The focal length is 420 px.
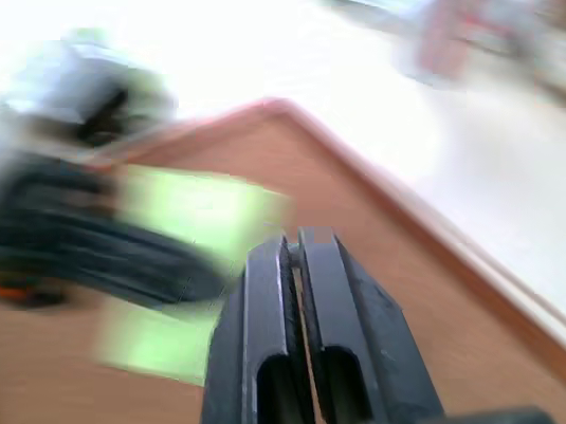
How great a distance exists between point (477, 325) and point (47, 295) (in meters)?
0.23

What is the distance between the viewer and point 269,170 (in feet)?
1.03

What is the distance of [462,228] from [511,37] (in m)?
0.21

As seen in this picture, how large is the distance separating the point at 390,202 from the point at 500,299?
0.307 ft

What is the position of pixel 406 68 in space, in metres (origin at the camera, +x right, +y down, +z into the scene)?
(0.120, -0.140, 0.416)

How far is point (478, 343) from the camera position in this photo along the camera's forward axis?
0.795ft

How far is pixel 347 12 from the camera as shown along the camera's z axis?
48.0 centimetres

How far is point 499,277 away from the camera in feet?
0.90

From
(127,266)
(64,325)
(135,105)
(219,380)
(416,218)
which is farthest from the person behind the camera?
(135,105)

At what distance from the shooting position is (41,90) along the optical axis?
324mm

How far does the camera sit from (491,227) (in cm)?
30.8

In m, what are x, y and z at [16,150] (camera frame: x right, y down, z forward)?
(-0.108, -0.025, 0.161)

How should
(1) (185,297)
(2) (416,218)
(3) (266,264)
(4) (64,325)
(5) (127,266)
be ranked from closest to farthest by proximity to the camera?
(3) (266,264) → (5) (127,266) → (1) (185,297) → (4) (64,325) → (2) (416,218)

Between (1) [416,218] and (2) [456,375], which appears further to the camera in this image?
(1) [416,218]

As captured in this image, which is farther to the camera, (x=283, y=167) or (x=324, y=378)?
(x=283, y=167)

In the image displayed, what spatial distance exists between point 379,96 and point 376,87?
1.5cm

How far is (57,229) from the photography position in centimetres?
14.4

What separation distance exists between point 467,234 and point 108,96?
0.946 feet

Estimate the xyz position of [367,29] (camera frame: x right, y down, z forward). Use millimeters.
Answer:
(92, -200, 465)

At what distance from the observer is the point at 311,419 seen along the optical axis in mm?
62

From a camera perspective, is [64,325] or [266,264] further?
[64,325]

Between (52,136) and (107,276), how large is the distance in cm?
20.9

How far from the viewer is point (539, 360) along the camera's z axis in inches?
9.45
